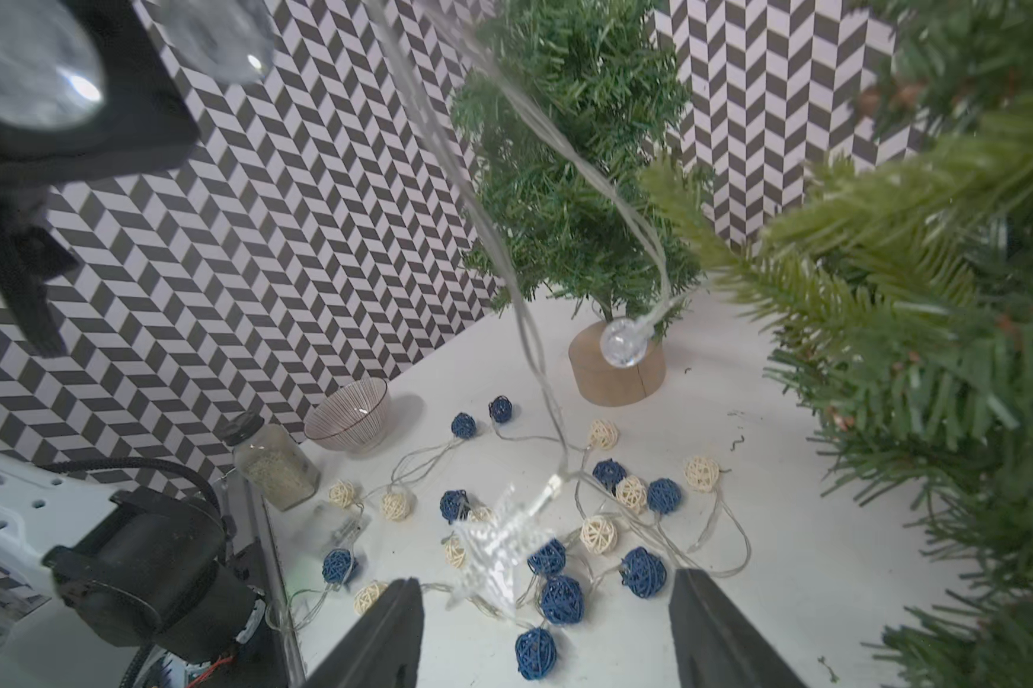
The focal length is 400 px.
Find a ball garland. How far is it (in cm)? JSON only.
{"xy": [558, 600], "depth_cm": 28.8}
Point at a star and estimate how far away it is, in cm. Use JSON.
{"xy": [499, 540], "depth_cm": 35.4}
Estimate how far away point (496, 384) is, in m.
0.535
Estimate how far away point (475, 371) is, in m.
0.579
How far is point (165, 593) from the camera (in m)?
0.275
